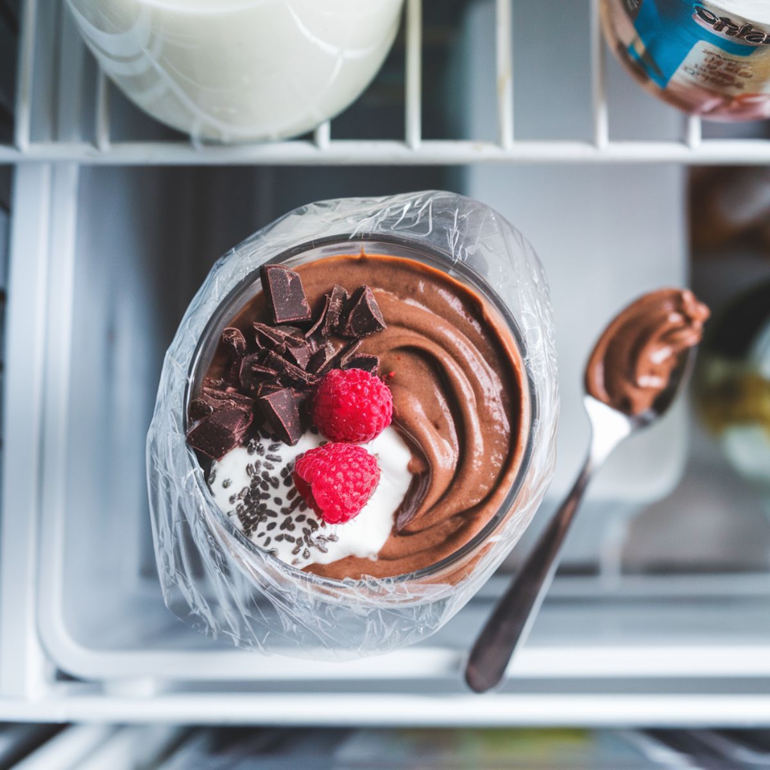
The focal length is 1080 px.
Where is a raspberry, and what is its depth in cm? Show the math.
Location: (336, 480)
Endpoints: (294, 480), (378, 480)
Span in pixels = 378 - 294 = 84 px
Physical span ≈ 2.1 cm
Depth = focal length × physical span / span in pixels = 1080 × 2.1 / 84 = 27.0 cm
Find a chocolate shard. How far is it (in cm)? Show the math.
Location: (219, 431)
Endpoints: (192, 446), (251, 413)
Span in pixels = √((251 - 192)² + (446 - 413)²) = 68 px
Physical span ≈ 1.8 cm
Depth = focal length × physical span / span in pixels = 1080 × 1.8 / 68 = 28.6 cm
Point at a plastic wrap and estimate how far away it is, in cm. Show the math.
Location: (270, 584)
Endpoints: (239, 646), (474, 203)
Span in pixels = √((474 - 239)² + (646 - 203)²) = 501 px
Physical span ≈ 14.4 cm
Depth = focal length × physical span / span in pixels = 1080 × 14.4 / 501 = 31.0 cm
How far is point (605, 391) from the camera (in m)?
0.38
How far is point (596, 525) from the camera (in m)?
0.41
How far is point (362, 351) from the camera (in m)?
0.29
